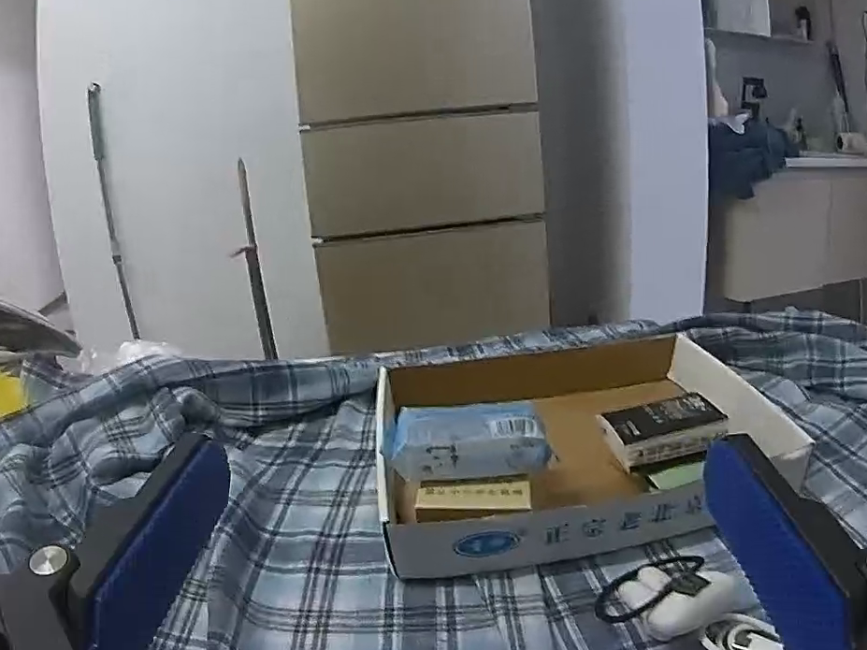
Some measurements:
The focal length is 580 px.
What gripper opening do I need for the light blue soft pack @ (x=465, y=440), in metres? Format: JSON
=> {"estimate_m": 0.038}
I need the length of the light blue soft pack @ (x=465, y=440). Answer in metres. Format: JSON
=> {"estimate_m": 0.077}
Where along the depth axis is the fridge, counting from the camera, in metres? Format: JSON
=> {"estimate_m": 1.156}
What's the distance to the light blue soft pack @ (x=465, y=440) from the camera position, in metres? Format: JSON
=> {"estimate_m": 0.270}
